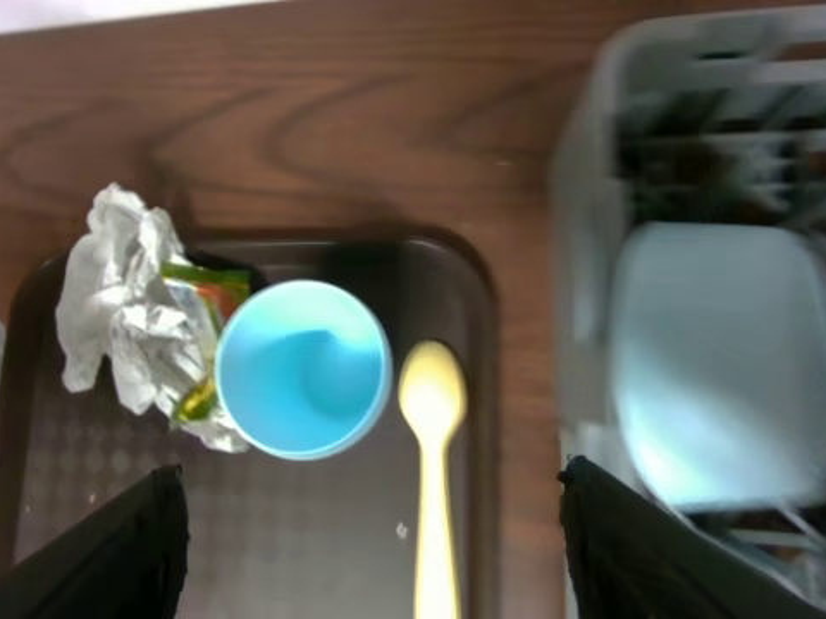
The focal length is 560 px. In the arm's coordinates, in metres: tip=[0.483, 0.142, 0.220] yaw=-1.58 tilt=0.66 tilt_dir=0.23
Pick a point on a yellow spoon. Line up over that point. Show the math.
Yellow spoon: pixel (431, 380)
Going straight down, the gripper lands at: (438, 452)
Error right in the image ≈ -0.002 m
Error up in the image ≈ 0.038 m
Image right, in the arm's axes = (cos(yaw), sin(yaw)) = (cos(-1.58), sin(-1.58)) = (-0.009, -1.000)
Image up, in the arm's axes = (-sin(yaw), cos(yaw)) = (1.000, -0.009)
Move = error right × image right + error up × image up = -0.002 × (-0.009, -1.000) + 0.038 × (1.000, -0.009) = (0.038, 0.002) m
Target = tip + move = (0.483, 0.142) + (0.038, 0.002) = (0.521, 0.144) m
Distance to move = √(0.038² + 0.002²) = 0.038 m
Lined up to begin with (within 0.02 m)? 0.038 ≥ 0.02, so no
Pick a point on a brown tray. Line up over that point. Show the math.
Brown tray: pixel (302, 551)
Going straight down, the gripper lands at: (438, 452)
Error right in the image ≈ -0.076 m
Error up in the image ≈ -0.055 m
Image right, in the arm's axes = (cos(yaw), sin(yaw)) = (cos(-1.58), sin(-1.58)) = (-0.009, -1.000)
Image up, in the arm's axes = (-sin(yaw), cos(yaw)) = (1.000, -0.009)
Move = error right × image right + error up × image up = -0.076 × (-0.009, -1.000) + (-0.055) × (1.000, -0.009) = (-0.054, 0.076) m
Target = tip + move = (0.483, 0.142) + (-0.054, 0.076) = (0.429, 0.218) m
Distance to move = √((-0.054)² + 0.076²) = 0.093 m
Lined up to begin with (within 0.02 m)? 0.093 ≥ 0.02, so no
